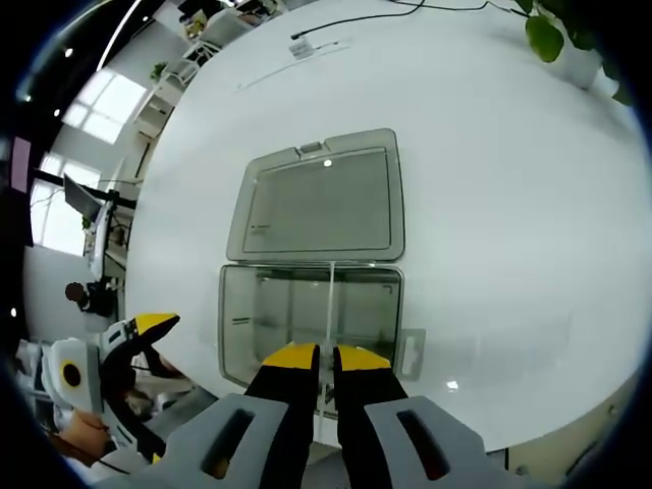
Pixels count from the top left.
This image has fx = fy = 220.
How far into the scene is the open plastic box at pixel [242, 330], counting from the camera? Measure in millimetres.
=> roughly 206mm
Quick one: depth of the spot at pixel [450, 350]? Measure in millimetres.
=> roughly 141mm
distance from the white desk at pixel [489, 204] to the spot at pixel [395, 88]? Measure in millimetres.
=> roughly 178mm
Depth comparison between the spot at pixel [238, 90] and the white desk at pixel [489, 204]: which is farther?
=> the spot at pixel [238, 90]
